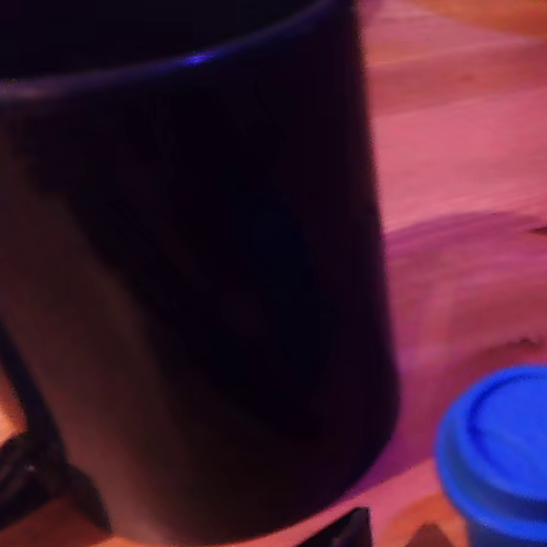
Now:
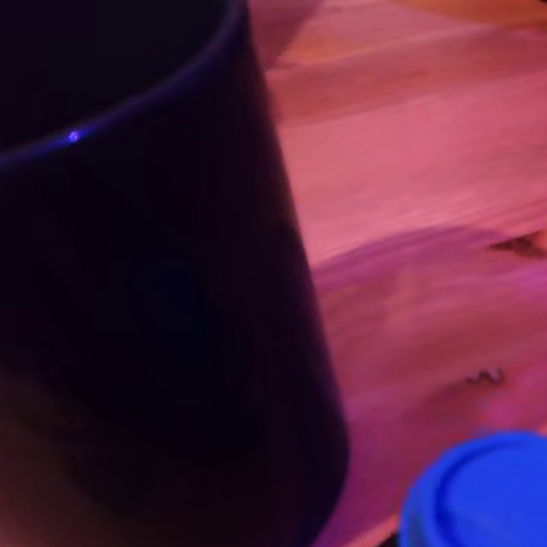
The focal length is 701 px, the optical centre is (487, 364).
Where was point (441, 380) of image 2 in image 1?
[484, 342]
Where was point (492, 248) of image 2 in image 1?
[533, 231]
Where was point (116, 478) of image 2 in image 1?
[218, 369]
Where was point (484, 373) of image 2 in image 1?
[524, 338]
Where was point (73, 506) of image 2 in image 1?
[179, 391]
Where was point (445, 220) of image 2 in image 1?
[490, 206]
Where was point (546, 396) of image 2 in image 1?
out of view
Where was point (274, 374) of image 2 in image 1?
[351, 298]
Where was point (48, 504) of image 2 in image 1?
[159, 387]
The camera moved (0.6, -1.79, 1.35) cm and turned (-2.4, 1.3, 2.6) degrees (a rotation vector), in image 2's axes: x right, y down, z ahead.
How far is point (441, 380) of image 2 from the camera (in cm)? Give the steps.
Match in image 1: (484, 342)
Lens distortion: small
With the camera's turn undone = (484, 342) rotated by (2.4, -1.3, -2.6) degrees = (466, 313)
Disparity in y = 313 − 380 = -67 px
Pixels from centre = 313 − 364 = -51 px
Depth = (focal length × move down − pixels from centre × move ahead) ÷ disparity = (701 × (-1.79) − (-51) × 1.35) ÷ (-67) = (-1254.79 − (-68.85)) ÷ (-67) = -1185.94 ÷ (-67) = 17.7 cm
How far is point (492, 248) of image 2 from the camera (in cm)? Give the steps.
Match in image 1: (533, 231)
Lens distortion: small
With the camera's turn undone = (533, 231) rotated by (2.4, -1.3, -2.6) degrees = (511, 199)
Disparity in y = 199 − 248 = -49 px
Pixels from centre = 199 − 364 = -165 px
Depth = (focal length × move down − pixels from centre × move ahead) ÷ disparity = (701 × (-1.79) − (-165) × 1.35) ÷ (-49) = (-1254.79 − (-222.75)) ÷ (-49) = -1032.04 ÷ (-49) = 21.1 cm
